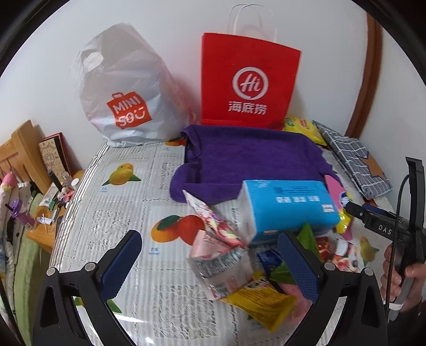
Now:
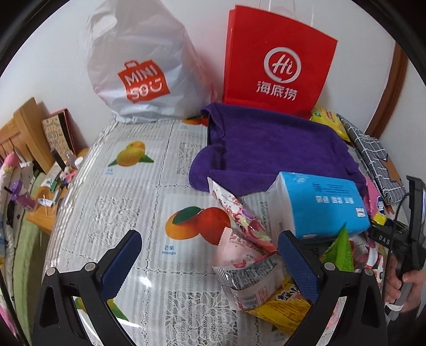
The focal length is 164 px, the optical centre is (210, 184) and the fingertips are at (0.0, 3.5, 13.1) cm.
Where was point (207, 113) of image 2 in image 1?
[185, 135]
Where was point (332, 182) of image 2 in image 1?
[297, 184]
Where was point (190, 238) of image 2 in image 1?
[171, 240]
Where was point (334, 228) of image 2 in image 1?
[296, 224]
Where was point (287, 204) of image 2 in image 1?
[249, 207]
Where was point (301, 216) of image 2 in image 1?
[262, 216]
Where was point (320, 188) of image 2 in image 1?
[281, 190]
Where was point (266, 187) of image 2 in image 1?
[236, 195]
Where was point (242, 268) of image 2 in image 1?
[209, 259]
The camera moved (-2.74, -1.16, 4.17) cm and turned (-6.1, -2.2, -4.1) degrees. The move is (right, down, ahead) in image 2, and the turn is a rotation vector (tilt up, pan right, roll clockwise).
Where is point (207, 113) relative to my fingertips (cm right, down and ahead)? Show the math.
Match in image 1: (185, 135)
Lens distortion: small
Without the rotation = (185, 135) rotated by (6.1, 2.2, 4.1) degrees = (195, 114)
Shift in x = 195 - 207 = -12 px
Pixels from centre = 195 - 210 = -15 px
Depth = (focal length * move right - pixels from centre * move ahead) / shift = (164 * (-2.74) - (-15) * 4.17) / (-12) = (-449.36 - (-62.55)) / (-12) = -386.81 / (-12) = 32.2 cm
Right of the camera: about -0.6 cm
Down from the camera: about -15.0 cm
Offset = (right, down, depth) - fingertips = (-0.6, -15.0, 32.2) - (0.0, 3.5, 13.1) = (-0.6, -18.5, 19.1) cm
Between the fingers? no
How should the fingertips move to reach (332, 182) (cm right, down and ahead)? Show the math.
Match in image 1: (297, 184)
Lens distortion: too large to triangulate
Depth: about 18.0 cm
Right of the camera: about 17.0 cm
Down from the camera: about -0.4 cm
Offset = (right, down, depth) - fingertips = (17.0, -0.4, 18.0) - (0.0, 3.5, 13.1) = (17.0, -3.9, 4.9) cm
Between the fingers? no
